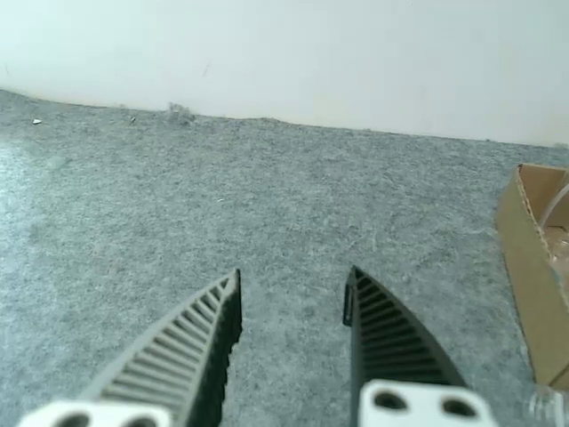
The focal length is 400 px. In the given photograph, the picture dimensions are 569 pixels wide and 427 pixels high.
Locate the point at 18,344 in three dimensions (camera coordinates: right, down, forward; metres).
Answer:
(-0.154, 0.075, 0.234)

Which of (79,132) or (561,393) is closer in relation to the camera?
(561,393)

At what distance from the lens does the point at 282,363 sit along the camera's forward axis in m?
0.229

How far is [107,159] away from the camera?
0.387 metres

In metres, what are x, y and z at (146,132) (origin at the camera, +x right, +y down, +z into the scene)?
(-0.146, -0.089, 0.428)

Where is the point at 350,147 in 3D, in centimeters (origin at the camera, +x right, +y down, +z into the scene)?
(7.0, -7.1, 41.5)

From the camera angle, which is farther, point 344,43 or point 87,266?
point 344,43

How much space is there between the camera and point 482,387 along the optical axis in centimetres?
22.2

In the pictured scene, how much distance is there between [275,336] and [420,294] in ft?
0.338

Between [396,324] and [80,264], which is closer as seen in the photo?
[396,324]

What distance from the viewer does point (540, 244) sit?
239 millimetres

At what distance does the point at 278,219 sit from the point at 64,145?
242mm

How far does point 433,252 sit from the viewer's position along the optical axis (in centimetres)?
30.2

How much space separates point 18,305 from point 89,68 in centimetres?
29.9

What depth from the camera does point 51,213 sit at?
32.4 cm

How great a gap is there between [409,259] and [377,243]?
2.6 centimetres

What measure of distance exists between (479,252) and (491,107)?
187 millimetres

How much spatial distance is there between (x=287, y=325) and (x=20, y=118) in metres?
0.393

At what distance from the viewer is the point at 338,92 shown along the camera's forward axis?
424 mm

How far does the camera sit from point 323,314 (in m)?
0.255

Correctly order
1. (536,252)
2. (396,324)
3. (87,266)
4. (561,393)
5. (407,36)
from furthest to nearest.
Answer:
(407,36) → (87,266) → (536,252) → (561,393) → (396,324)

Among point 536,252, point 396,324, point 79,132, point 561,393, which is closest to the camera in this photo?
point 396,324

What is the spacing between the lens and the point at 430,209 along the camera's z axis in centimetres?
34.1
